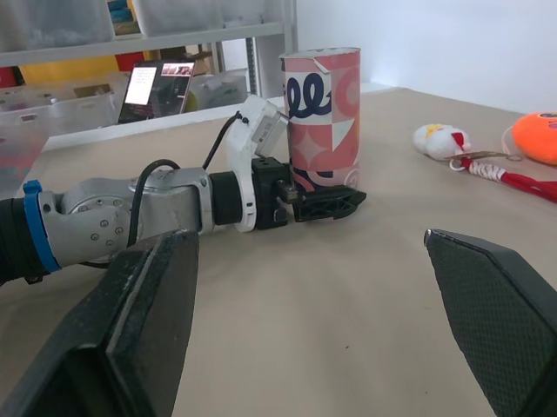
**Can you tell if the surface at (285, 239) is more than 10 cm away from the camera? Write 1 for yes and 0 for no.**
1

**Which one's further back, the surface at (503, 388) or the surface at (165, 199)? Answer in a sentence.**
Depth comparison of the surface at (503, 388) and the surface at (165, 199): the farther is the surface at (165, 199).

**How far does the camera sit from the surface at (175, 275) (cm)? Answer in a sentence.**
Relative to the camera, the surface at (175, 275) sits at a depth of 7.7 cm.

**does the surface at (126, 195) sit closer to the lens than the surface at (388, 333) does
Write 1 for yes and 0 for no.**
0

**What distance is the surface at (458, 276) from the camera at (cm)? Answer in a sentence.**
In camera coordinates, the surface at (458, 276) has a depth of 8.5 cm.

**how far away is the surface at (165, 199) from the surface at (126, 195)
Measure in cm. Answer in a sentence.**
distance from the surface at (126, 195) to the surface at (165, 199) is roughly 2.9 cm

